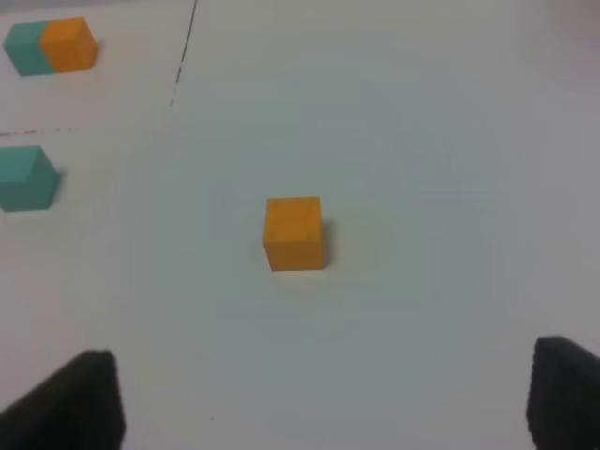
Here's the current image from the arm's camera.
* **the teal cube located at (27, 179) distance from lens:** 0.464 m.
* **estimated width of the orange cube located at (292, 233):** 0.042 m.
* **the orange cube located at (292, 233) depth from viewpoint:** 0.404 m.
